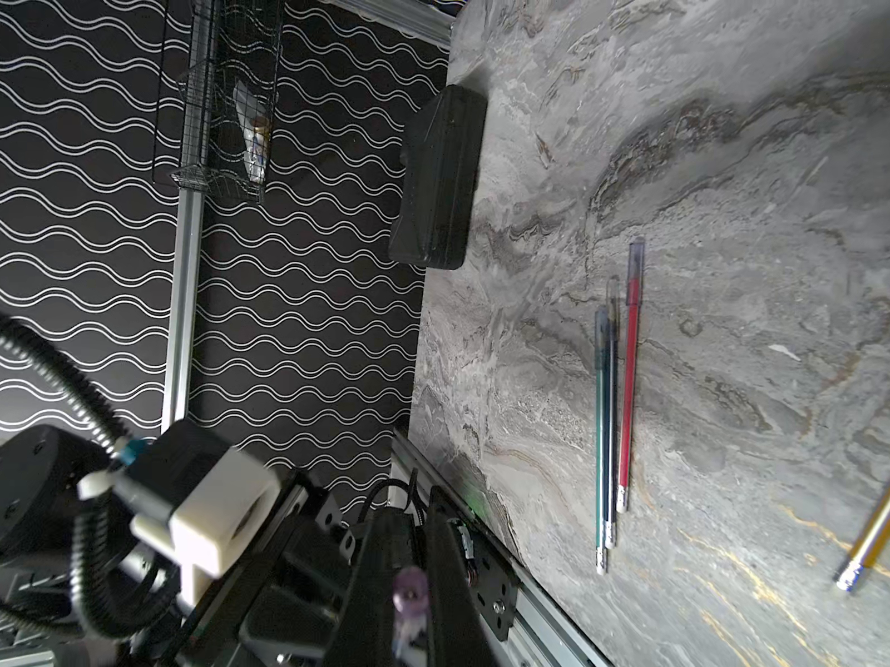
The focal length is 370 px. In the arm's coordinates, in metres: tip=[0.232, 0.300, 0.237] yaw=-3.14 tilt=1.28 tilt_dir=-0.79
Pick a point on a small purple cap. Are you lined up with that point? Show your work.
Small purple cap: at (409, 579)
Spot straight below the gripper: (850, 498)
Error right in the picture ≈ 0.017 m (measured parallel to the ground, though from here the point appears left of the landing spot)
Error up in the picture ≈ -0.003 m
Picture right, in the arm's axes = (cos(yaw), sin(yaw)) = (cos(-3.14), sin(-3.14)) = (-1.000, -0.002)
Picture up, in the arm's axes = (-sin(yaw), cos(yaw)) = (0.002, -1.000)
Move = error right × picture right + error up × picture up = 0.017 × (-1.000, -0.002) + (-0.003) × (0.002, -1.000) = (-0.017, 0.003) m
New position = tip + move = (0.232, 0.300) + (-0.017, 0.003) = (0.215, 0.303) m
Distance to move = √((-0.017)² + 0.003²) = 0.017 m
Lined up (within 0.02 m)? 0.017 < 0.02, so yes
